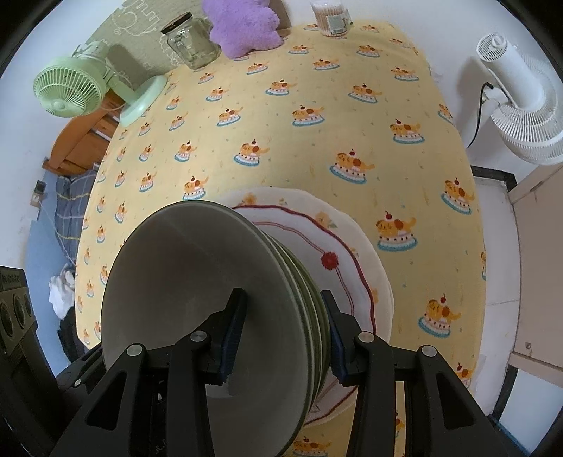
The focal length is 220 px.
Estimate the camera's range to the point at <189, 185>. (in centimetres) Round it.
Maybe 26 centimetres.

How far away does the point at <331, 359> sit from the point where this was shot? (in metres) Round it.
It's roughly 0.07 metres from the lens.

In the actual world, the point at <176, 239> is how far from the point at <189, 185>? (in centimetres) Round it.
They're about 17 centimetres apart.

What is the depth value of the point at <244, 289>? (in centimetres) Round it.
It's about 11 centimetres away.

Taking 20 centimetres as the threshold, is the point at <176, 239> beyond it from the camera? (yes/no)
No.

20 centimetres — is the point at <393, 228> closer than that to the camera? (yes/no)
Yes.

